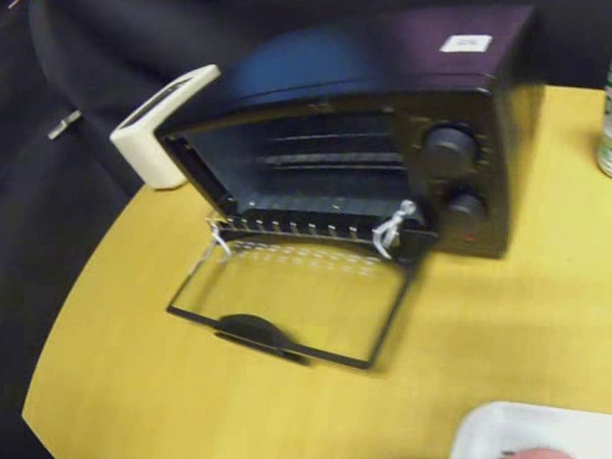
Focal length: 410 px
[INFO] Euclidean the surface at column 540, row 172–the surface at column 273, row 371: 366 mm
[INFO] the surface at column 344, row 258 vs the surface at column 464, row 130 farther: the surface at column 344, row 258
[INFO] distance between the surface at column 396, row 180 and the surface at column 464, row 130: 192 mm
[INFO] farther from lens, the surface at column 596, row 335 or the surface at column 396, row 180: the surface at column 396, row 180
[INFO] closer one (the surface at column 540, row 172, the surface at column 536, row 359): the surface at column 536, row 359
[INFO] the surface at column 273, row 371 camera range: 378 mm
